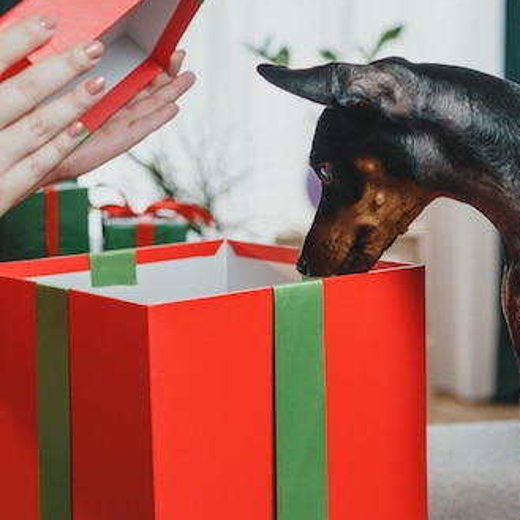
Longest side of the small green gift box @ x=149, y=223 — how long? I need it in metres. 0.12 m.
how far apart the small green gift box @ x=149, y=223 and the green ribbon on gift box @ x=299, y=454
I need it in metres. 0.59 m.
